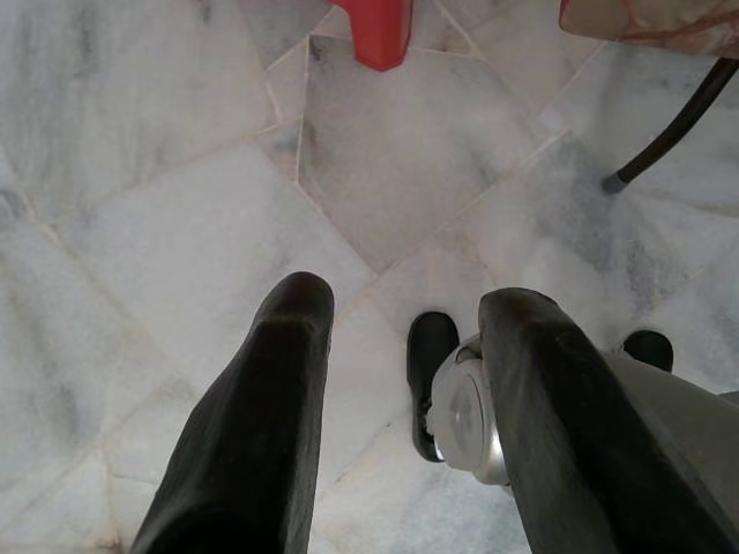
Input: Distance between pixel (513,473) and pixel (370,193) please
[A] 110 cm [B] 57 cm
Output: B
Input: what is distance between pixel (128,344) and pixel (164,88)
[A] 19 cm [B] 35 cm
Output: B
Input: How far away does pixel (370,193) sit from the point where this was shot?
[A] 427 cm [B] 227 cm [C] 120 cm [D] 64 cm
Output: D
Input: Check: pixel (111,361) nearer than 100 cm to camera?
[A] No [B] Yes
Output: B
